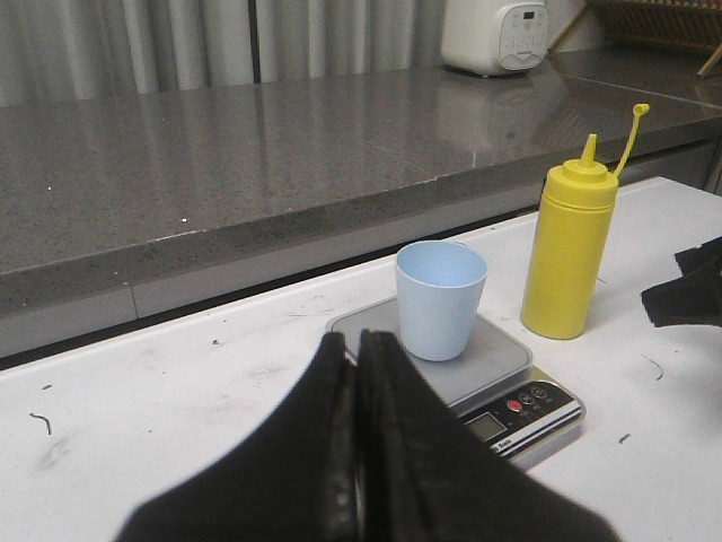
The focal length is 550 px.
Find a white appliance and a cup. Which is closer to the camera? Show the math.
White appliance: at (492, 36), depth ≈ 119.4 cm
Cup: at (440, 273), depth ≈ 48.5 cm
Comparison: 48.5 < 119.4
Closer: cup
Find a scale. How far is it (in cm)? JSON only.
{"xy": [512, 405], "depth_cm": 45.0}
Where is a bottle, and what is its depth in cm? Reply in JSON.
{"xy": [580, 189], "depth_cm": 49.2}
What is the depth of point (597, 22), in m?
1.66
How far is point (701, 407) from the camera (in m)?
0.48
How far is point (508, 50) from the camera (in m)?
1.21
